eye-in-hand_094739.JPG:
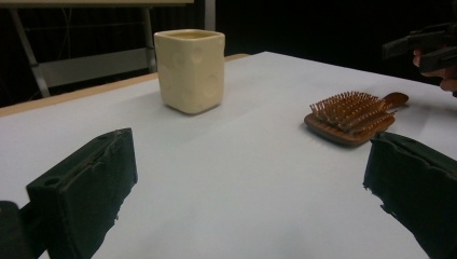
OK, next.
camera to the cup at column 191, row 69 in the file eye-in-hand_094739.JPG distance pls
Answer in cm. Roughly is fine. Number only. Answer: 32
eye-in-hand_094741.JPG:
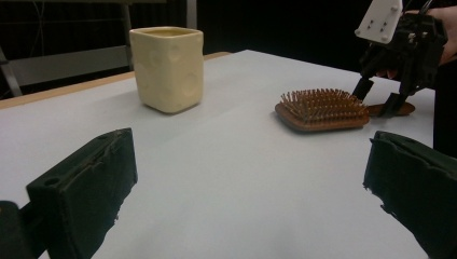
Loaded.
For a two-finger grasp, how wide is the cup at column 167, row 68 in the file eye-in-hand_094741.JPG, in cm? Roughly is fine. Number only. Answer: 10
